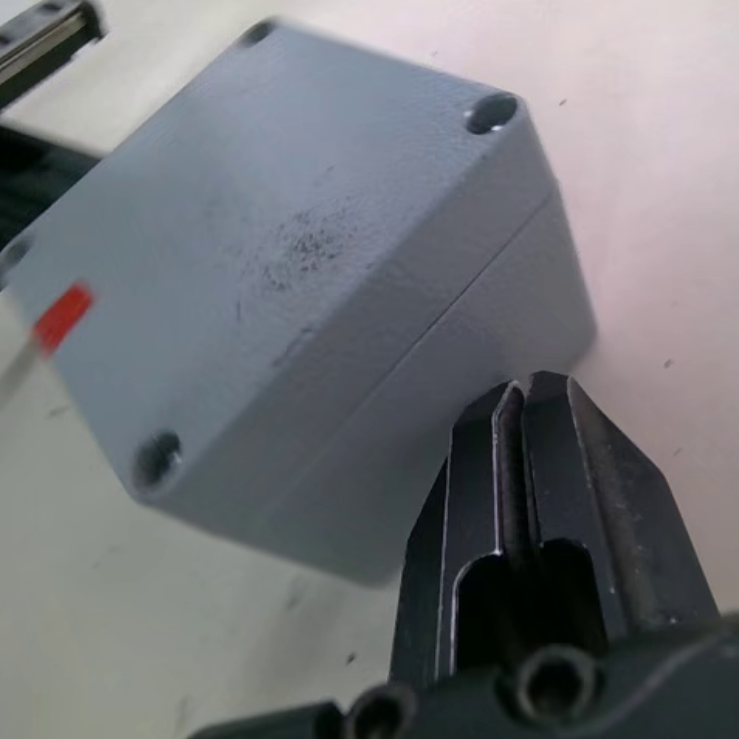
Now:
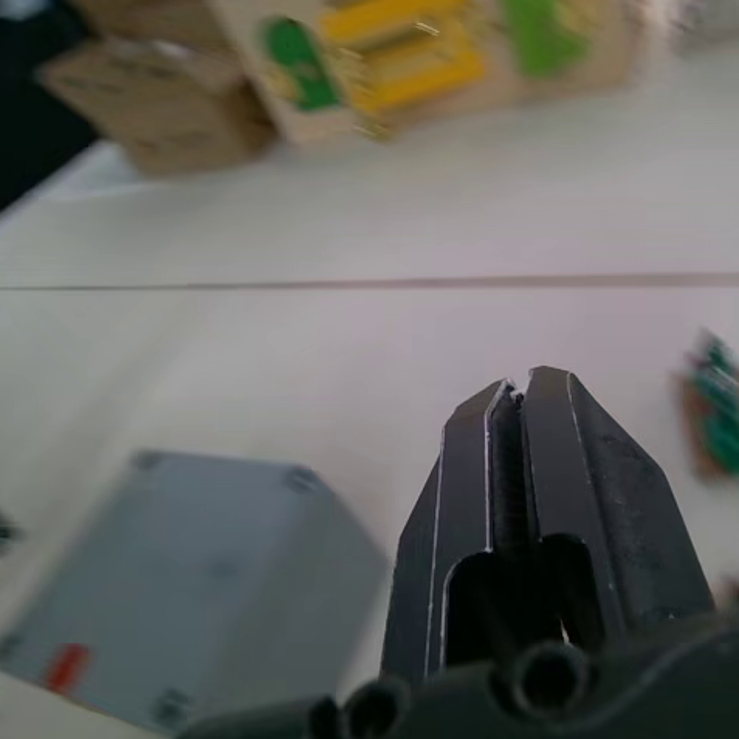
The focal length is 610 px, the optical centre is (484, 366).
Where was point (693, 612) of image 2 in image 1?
on the gripper
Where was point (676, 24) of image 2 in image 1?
out of view
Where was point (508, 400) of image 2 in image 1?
on the gripper
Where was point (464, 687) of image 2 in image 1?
on the gripper
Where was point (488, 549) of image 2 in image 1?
on the gripper
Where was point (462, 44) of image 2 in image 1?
out of view
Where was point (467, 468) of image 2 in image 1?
on the gripper
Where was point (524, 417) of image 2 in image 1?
on the gripper
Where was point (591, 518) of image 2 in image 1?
on the gripper
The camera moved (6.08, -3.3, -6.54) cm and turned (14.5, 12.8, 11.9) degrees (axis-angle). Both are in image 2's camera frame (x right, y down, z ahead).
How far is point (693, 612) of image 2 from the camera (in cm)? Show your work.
In image 1: it moves with the camera, so can't triangulate
Depth by eye ≈ 5.5 cm
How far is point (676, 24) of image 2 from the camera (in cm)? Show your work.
In image 1: out of view, so can't triangulate
Depth by eye ≈ 40.6 cm
